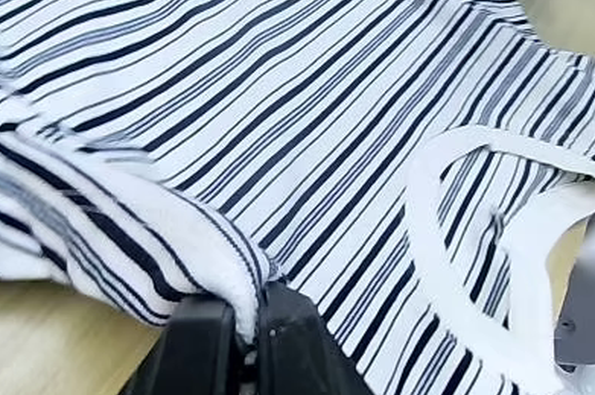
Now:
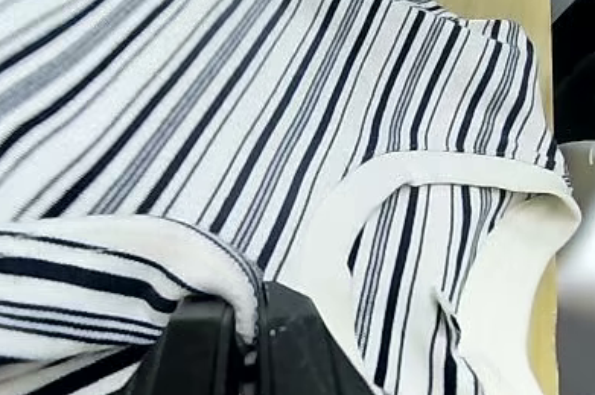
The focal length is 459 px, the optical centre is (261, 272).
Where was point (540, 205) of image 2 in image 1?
[583, 187]
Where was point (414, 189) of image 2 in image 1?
[492, 152]
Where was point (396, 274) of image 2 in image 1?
[469, 194]
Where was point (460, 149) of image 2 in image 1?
[531, 135]
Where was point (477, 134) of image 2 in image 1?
[546, 128]
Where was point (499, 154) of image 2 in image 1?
[559, 144]
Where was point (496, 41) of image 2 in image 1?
[575, 69]
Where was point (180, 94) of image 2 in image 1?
[351, 57]
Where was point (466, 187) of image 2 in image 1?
[529, 161]
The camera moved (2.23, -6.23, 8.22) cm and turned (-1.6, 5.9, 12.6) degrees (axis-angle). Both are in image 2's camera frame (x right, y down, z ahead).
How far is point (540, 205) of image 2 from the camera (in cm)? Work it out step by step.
Same point in image 1: (583, 187)
Lens distortion: small
Without the rotation = (583, 187) rotated by (1.6, -5.9, -12.6) degrees = (494, 120)
Disparity in y = 120 − 205 = -85 px
Pixels from centre = 120 − 272 = -152 px
Depth = (focal length × move down − pixels from centre × move ahead) ÷ disparity = (459 × (-6.23) − (-152) × 8.22) ÷ (-85) = (-2859.57 − (-1249.44)) ÷ (-85) = -1610.13 ÷ (-85) = 18.9 cm
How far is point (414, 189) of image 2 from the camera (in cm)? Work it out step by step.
Same point in image 1: (492, 152)
Lens distortion: small
Without the rotation = (492, 152) rotated by (1.6, -5.9, -12.6) degrees = (406, 103)
Disparity in y = 103 − 189 = -86 px
Pixels from centre = 103 − 272 = -169 px
Depth = (focal length × move down − pixels from centre × move ahead) ÷ disparity = (459 × (-6.23) − (-169) × 8.22) ÷ (-86) = (-2859.57 − (-1389.18)) ÷ (-86) = -1470.39 ÷ (-86) = 17.1 cm
